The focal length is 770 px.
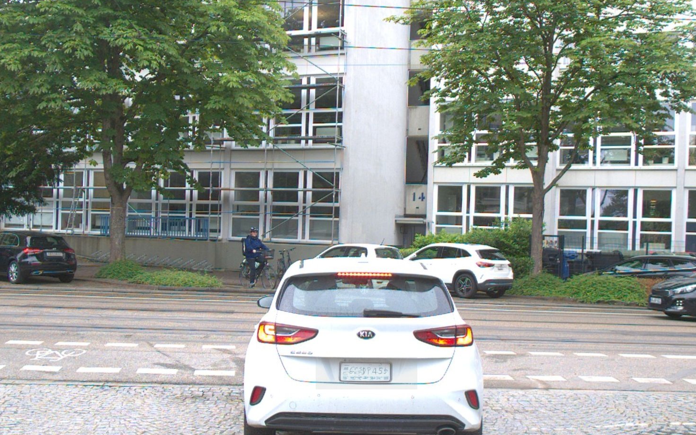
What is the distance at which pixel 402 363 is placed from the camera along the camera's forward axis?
17.2 feet

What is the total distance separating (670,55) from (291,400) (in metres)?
20.9

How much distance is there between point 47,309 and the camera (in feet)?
48.6

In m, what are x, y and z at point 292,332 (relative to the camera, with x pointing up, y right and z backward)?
(-0.77, -0.39, -5.37)

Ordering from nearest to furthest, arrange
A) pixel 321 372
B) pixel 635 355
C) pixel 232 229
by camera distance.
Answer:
pixel 321 372
pixel 635 355
pixel 232 229

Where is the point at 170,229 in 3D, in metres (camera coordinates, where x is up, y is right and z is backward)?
(-0.46, -7.54, -32.21)

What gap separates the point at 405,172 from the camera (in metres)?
42.2

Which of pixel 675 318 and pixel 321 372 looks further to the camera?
pixel 675 318

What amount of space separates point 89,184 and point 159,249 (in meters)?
6.17

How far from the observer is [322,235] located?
31.7 metres

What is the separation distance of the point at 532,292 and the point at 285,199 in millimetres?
16607

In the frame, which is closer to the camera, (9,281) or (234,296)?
(234,296)

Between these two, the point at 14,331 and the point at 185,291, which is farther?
the point at 185,291

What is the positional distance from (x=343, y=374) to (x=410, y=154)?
3626 centimetres

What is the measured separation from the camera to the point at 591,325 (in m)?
15.6

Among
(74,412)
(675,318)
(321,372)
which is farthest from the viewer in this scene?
(675,318)

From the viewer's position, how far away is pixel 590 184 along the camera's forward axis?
119ft

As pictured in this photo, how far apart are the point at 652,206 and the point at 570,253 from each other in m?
11.8

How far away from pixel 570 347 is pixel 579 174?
25504mm

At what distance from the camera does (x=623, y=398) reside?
870 cm

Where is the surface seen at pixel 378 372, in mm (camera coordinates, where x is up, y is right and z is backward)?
(-1018, 206, -5281)

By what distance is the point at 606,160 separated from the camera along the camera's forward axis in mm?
36247

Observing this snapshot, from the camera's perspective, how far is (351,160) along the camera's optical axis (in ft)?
103
